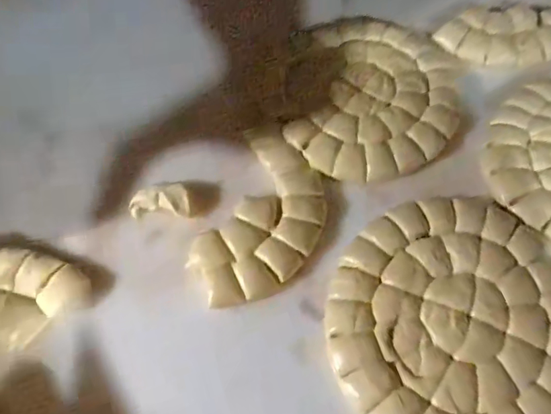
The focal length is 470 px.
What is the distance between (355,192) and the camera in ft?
1.92

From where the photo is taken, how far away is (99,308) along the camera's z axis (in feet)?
1.74

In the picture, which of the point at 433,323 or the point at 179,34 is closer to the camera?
the point at 433,323

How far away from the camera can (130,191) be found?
596 millimetres

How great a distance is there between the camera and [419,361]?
476mm

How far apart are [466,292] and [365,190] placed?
16.6 cm

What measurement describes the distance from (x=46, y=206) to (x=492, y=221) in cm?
54.1

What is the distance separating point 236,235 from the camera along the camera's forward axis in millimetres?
553

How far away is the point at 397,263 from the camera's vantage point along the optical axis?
1.727 feet

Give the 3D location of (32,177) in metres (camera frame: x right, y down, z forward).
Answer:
(-0.312, -0.038, 0.603)

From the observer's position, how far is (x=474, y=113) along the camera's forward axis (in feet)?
2.10

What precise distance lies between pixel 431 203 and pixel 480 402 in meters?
0.22

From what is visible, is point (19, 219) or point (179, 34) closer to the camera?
point (19, 219)

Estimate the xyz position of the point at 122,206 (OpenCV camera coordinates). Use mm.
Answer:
(-190, 0, 585)

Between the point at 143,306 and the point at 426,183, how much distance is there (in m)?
0.37

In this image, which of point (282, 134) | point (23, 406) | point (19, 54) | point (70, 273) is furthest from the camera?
point (19, 54)

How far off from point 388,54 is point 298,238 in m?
0.31

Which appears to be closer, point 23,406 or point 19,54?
point 23,406

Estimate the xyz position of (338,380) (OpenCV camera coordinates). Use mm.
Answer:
(65, 181, 489)

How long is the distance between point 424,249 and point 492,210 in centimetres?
10.7

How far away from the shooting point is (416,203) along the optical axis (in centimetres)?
56.6

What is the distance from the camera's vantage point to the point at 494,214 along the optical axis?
1.839ft

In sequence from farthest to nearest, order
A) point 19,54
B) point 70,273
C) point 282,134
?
point 19,54
point 282,134
point 70,273
